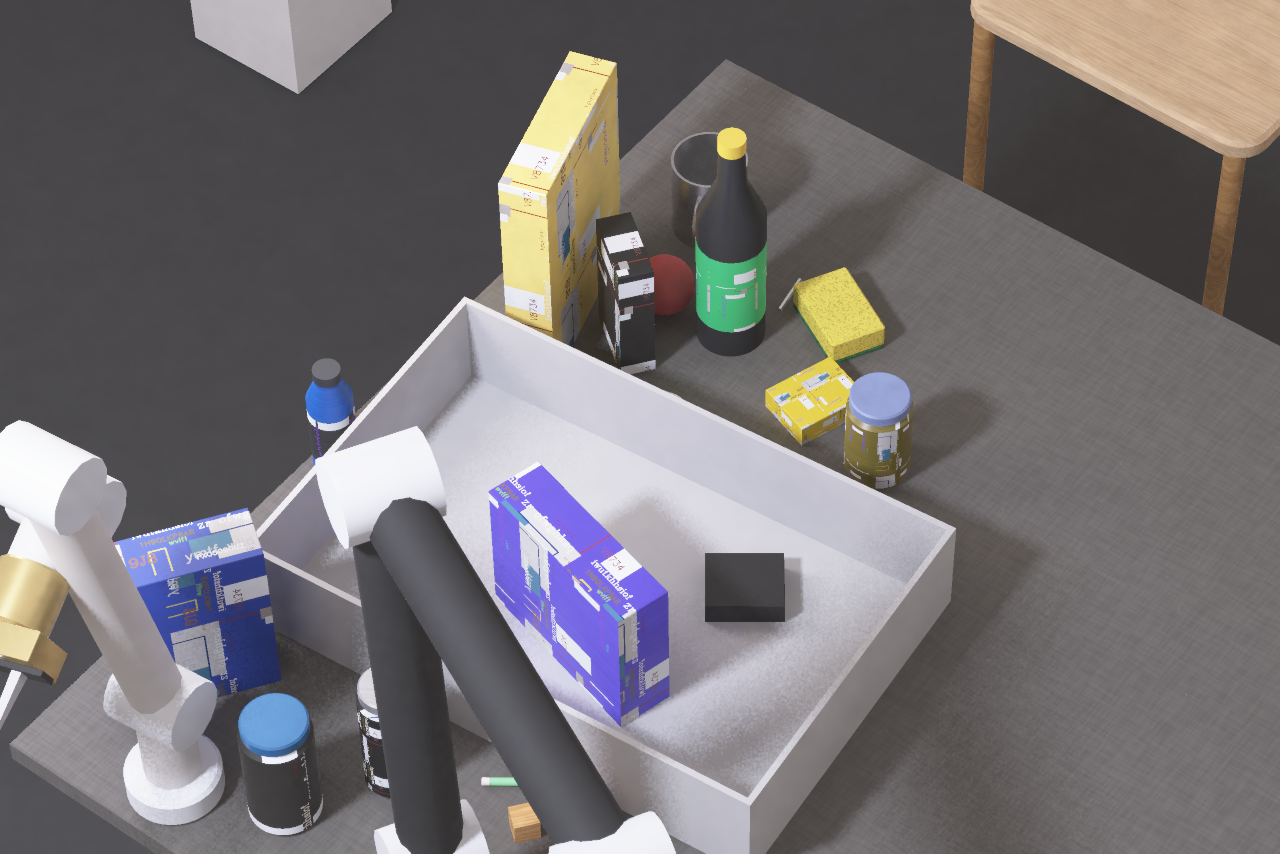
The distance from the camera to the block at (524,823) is 3.9 m.
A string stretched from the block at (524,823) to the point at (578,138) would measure 0.7 m.
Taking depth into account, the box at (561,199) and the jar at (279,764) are 0.7 m apart.
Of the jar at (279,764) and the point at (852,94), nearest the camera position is the jar at (279,764).
